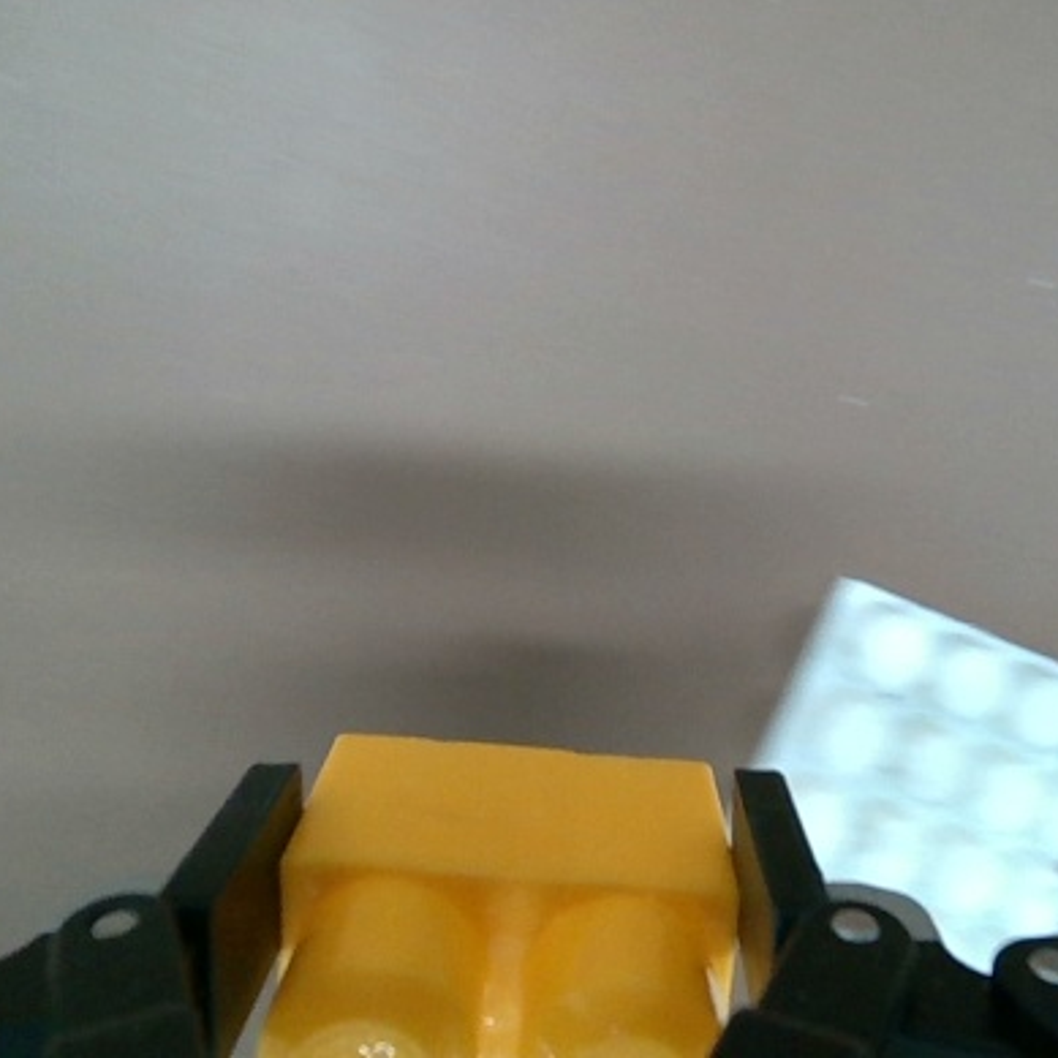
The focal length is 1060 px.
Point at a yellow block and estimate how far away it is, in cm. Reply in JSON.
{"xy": [499, 901], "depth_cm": 13.7}
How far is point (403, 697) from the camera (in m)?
0.334
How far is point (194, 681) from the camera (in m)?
0.319
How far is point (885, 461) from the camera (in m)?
0.357
